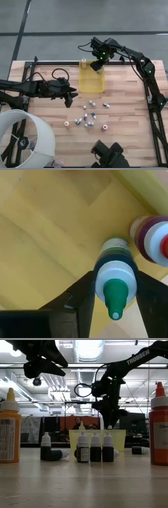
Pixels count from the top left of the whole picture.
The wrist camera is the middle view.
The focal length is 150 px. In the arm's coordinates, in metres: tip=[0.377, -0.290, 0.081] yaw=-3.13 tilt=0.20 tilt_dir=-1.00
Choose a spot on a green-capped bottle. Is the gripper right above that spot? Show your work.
Green-capped bottle: pixel (115, 284)
Spot straight below the gripper: (117, 279)
Offset right in the image ~ -0.001 m
Offset up in the image ~ 0.004 m
Image right, in the arm's axes = (cos(yaw), sin(yaw)) = (cos(-3.13), sin(-3.13)) = (-1.000, -0.012)
Image up, in the arm's axes = (-sin(yaw), cos(yaw)) = (0.012, -1.000)
Move = offset right * image right + offset up * image up = -0.001 * (-1.000, -0.012) + 0.004 * (0.012, -1.000) = (0.001, -0.004) m
Target = tip + move = (0.377, -0.290) + (0.001, -0.004) = (0.378, -0.294) m
Distance to move = sqrt(0.001**2 + (-0.004)**2) = 0.004 m
Lined up (within 0.02 m)? 0.004 < 0.02, so yes
